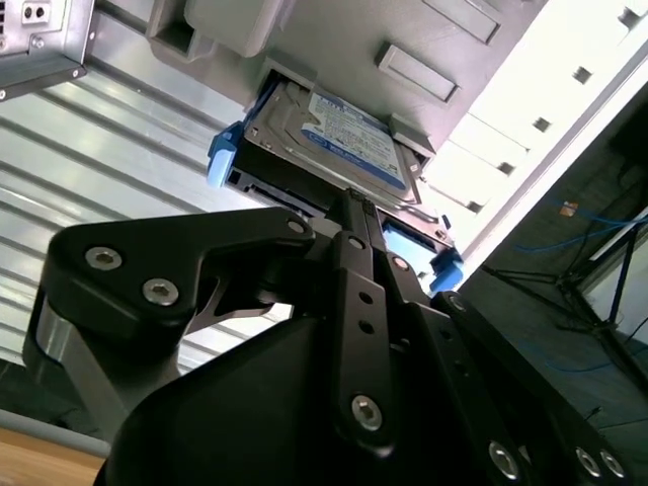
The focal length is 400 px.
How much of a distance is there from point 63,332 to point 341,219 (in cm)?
9.1

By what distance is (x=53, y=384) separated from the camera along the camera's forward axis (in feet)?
0.272

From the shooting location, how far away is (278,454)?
59mm

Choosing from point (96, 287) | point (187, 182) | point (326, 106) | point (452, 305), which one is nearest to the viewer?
point (96, 287)

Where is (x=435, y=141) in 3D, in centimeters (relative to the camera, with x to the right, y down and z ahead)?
(8.5, -7.5, 30.1)

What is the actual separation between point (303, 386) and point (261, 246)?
0.133 feet

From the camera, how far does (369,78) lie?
27.8 centimetres

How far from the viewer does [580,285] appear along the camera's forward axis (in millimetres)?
1248

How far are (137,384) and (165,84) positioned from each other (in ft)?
0.910

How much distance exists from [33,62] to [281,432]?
292 mm

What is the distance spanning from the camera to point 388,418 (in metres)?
0.065

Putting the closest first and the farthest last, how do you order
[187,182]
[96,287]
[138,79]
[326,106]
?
[96,287] → [326,106] → [138,79] → [187,182]

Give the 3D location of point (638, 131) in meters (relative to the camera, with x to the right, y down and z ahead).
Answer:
(0.859, -0.299, 1.079)

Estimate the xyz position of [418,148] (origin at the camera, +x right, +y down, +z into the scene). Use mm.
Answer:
(64, -62, 267)

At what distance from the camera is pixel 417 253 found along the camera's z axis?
6.78 inches

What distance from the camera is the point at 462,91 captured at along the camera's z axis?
10.96 inches

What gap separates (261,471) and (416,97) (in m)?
0.274

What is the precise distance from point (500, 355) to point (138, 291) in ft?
0.288

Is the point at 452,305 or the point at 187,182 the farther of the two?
the point at 187,182

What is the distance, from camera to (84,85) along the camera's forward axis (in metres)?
0.297

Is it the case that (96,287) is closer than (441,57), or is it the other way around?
(96,287)

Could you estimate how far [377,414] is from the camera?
6.6 centimetres
